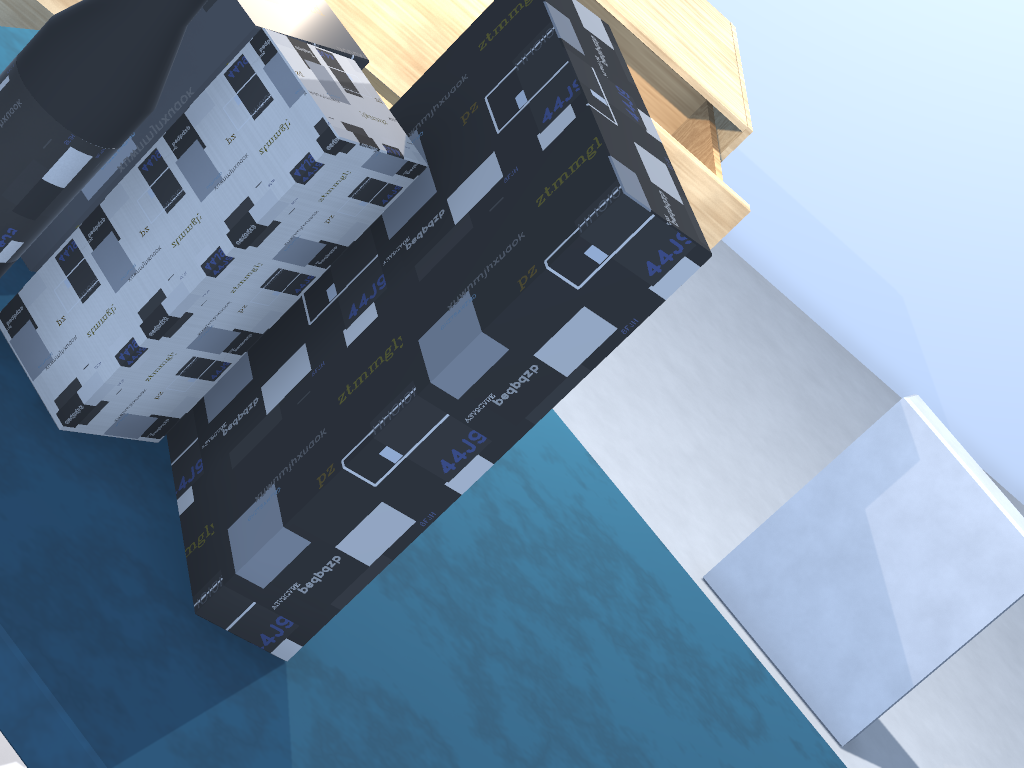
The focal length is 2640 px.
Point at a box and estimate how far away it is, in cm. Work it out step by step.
Pixel: (435, 324)
Edges: (182, 530), (639, 93)
Size in pixels = √((639 - 182)² + (530 - 93)²) = 632 px
Actual size ≈ 28.9 cm
Distance = focal length × actual size / size in pixels = 2640 × 28.9 / 632 = 120.7 cm
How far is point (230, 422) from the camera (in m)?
1.233
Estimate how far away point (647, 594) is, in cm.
157.1
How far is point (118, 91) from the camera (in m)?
1.140
